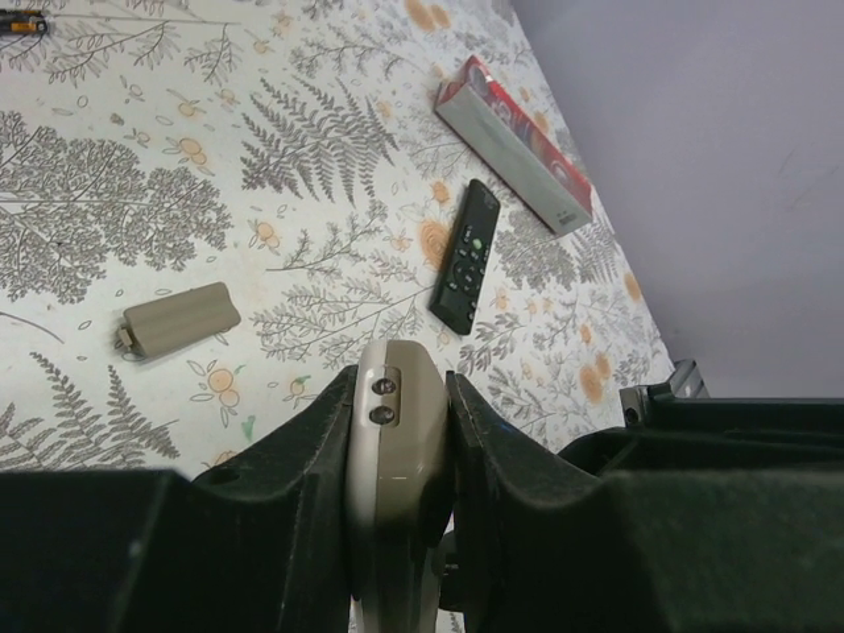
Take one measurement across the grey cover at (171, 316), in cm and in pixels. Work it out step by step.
Actual size: about 2.6 cm
Edge pixels: (165, 296), (183, 349)
Size in pixels = sqrt((183 - 165)^2 + (349 - 296)^2) = 56 px
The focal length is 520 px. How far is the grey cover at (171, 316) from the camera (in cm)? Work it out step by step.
Depth = focal length * actual size / size in pixels = 520 * 2.6 / 56 = 24.1 cm
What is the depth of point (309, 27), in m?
0.39
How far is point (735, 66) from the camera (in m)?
0.60
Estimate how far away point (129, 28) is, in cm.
28.1
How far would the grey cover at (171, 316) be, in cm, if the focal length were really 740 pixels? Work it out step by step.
Depth = focal length * actual size / size in pixels = 740 * 2.6 / 56 = 34.4 cm
